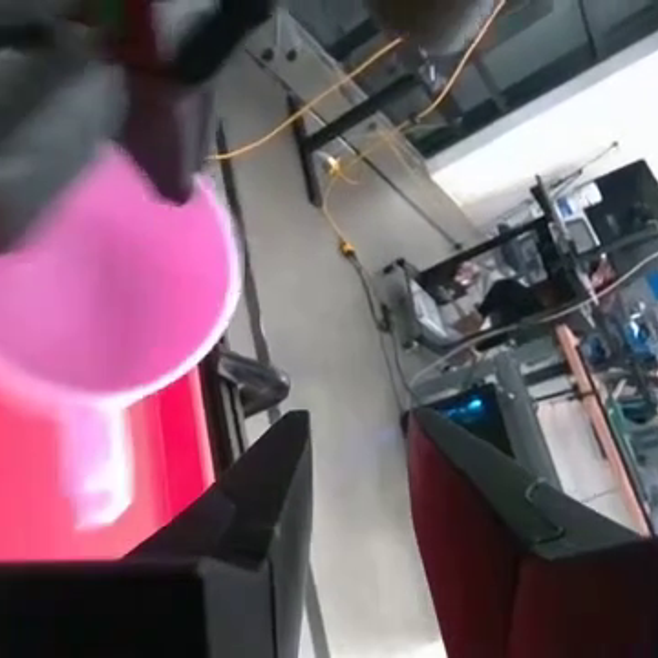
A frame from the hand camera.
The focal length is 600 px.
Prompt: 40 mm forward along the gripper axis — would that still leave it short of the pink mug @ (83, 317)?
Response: Yes

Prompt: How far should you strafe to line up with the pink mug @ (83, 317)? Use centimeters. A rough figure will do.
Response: Left by 9 cm

